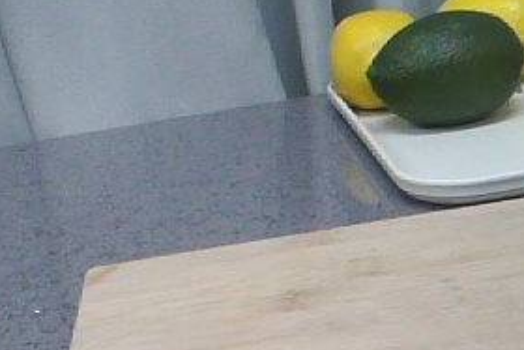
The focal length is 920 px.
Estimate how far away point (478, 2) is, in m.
0.587
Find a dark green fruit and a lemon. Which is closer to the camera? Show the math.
Dark green fruit: pixel (448, 72), depth ≈ 50.4 cm
Lemon: pixel (517, 2), depth ≈ 57.7 cm
Depths: 50.4 < 57.7
Closer: dark green fruit
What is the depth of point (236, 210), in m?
0.471
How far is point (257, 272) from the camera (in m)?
0.349
